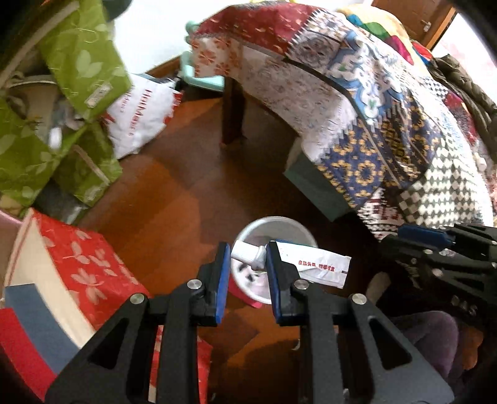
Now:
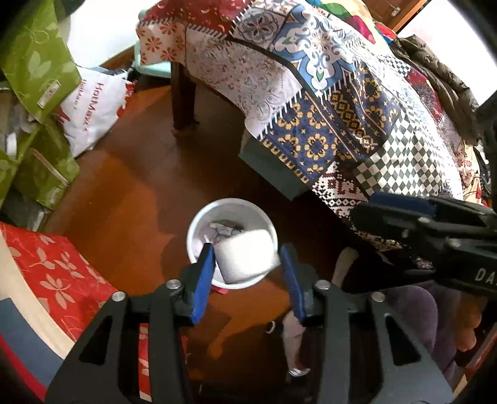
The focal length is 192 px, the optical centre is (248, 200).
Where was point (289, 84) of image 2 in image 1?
[345, 111]
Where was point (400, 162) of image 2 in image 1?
[439, 190]
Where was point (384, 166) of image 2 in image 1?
[425, 194]
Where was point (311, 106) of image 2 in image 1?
[363, 133]
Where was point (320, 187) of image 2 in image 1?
[365, 212]
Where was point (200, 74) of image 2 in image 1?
[256, 92]
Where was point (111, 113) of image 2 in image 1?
[158, 121]
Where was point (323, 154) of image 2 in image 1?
[371, 181]
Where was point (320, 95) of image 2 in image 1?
[371, 122]
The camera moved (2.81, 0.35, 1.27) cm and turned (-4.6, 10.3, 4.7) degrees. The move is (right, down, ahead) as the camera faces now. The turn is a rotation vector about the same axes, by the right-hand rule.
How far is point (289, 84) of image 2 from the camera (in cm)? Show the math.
In image 1: (345, 111)
Lens distortion: too large to triangulate
Depth ≈ 20.8 cm
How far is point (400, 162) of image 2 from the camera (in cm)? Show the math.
In image 1: (439, 190)
Lens distortion: too large to triangulate
Depth ≈ 24.9 cm
